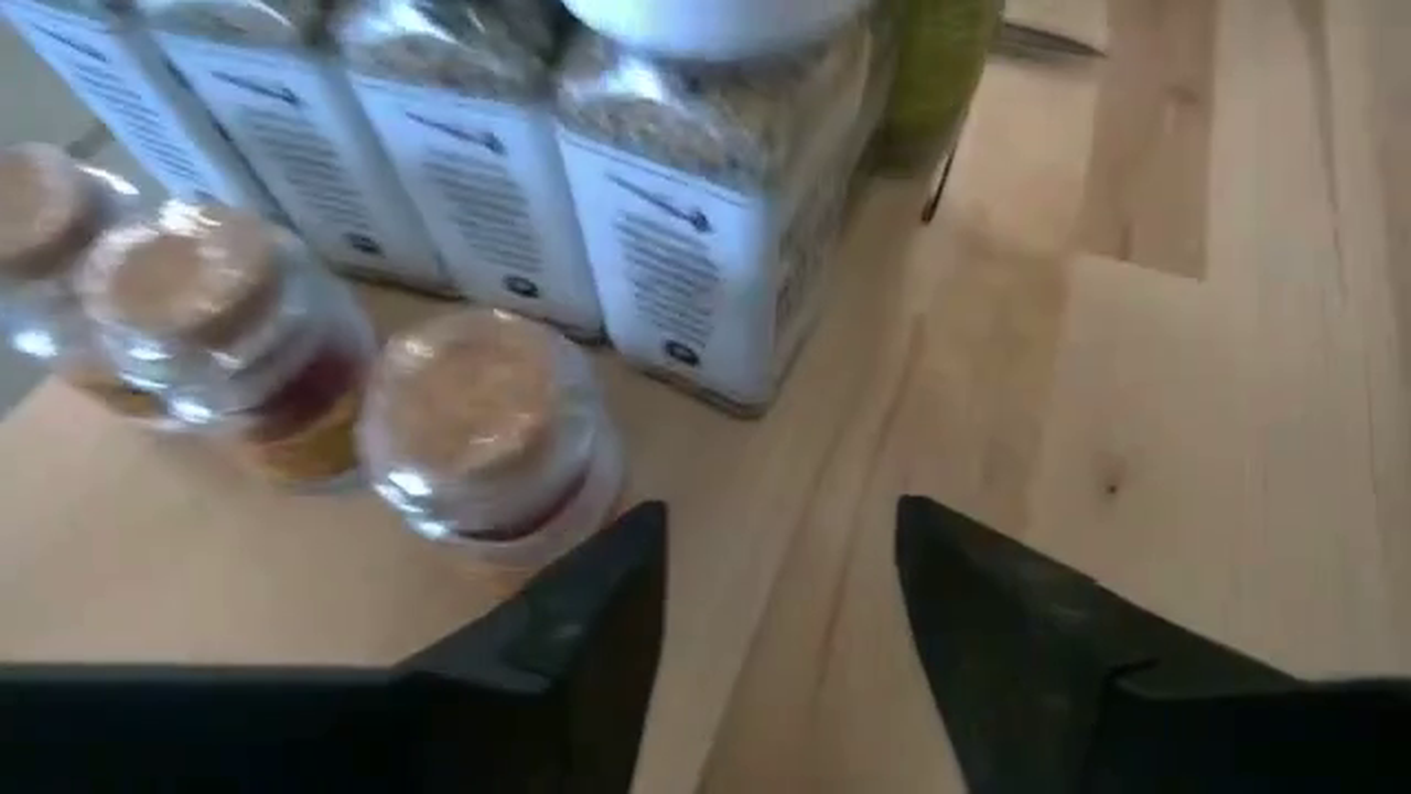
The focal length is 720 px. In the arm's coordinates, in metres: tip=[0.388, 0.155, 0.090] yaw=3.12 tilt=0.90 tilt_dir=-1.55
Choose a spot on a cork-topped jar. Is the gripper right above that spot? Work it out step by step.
Cork-topped jar: at (488, 437)
Going straight down, the gripper lands at: (767, 660)
Gap right in the picture ~ -0.042 m
Gap up in the picture ~ 0.010 m
Picture right, in the arm's axes = (cos(yaw), sin(yaw)) = (cos(3.12), sin(3.12)) = (-1.000, 0.022)
Picture up, in the arm's axes = (-sin(yaw), cos(yaw)) = (-0.022, -1.000)
Move = gap right * picture right + gap up * picture up = -0.042 * (-1.000, 0.022) + 0.010 * (-0.022, -1.000) = (0.042, -0.011) m
Target = tip + move = (0.388, 0.155) + (0.042, -0.011) = (0.430, 0.144) m
Length of the move = sqrt(0.042**2 + (-0.011)**2) = 0.043 m
Lined up (within 0.02 m)? 0.043 >= 0.02, so no
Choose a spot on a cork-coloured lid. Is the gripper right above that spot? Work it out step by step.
Cork-coloured lid: at (51, 197)
Going straight down, the gripper lands at: (767, 660)
Gap right in the picture ~ -0.130 m
Gap up in the picture ~ 0.059 m
Picture right, in the arm's axes = (cos(yaw), sin(yaw)) = (cos(3.12), sin(3.12)) = (-1.000, 0.022)
Picture up, in the arm's axes = (-sin(yaw), cos(yaw)) = (-0.022, -1.000)
Move = gap right * picture right + gap up * picture up = -0.130 * (-1.000, 0.022) + 0.059 * (-0.022, -1.000) = (0.129, -0.062) m
Target = tip + move = (0.388, 0.155) + (0.129, -0.062) = (0.517, 0.093) m
Length of the move = sqrt(0.129**2 + (-0.062)**2) = 0.143 m
Lined up (within 0.02 m)? 0.143 >= 0.02, so no
